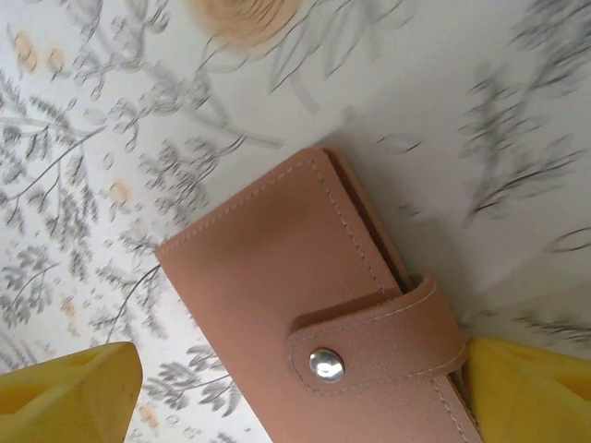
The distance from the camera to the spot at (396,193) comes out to 0.09 m.
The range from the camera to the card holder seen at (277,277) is 0.10 m.
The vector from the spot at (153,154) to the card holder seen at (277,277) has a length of 0.07 m.
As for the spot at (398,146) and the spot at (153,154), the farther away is the spot at (153,154).
